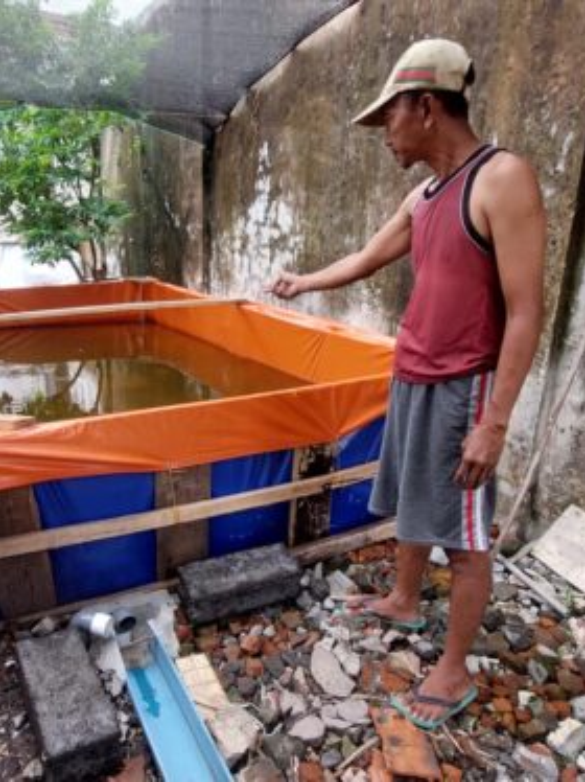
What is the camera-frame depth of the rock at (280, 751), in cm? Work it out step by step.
Edge pixels: (265, 735), (294, 765)
Actual size parallel to the image plane ≈ 11.9 cm
Size in the image = √((294 - 265)² + (765 - 735)²) = 42 px
Focal length ≈ 540 px
Distance = focal length · actual size / size in the image = 540 · 11.9 / 42 = 153.0 cm
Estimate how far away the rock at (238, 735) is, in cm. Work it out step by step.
Edge pixels: (212, 710), (243, 759)
Actual size parallel to the image plane ≈ 16.7 cm
Size in the image = √((243 - 212)² + (759 - 710)²) = 58 px
Distance = focal length · actual size / size in the image = 540 · 16.7 / 58 = 155.5 cm
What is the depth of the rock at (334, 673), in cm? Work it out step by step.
Edge pixels: (313, 646), (348, 696)
Actual size parallel to the image plane ≈ 19.8 cm
Size in the image = √((348 - 313)² + (696 - 646)²) = 61 px
Distance = focal length · actual size / size in the image = 540 · 19.8 / 61 = 175.3 cm
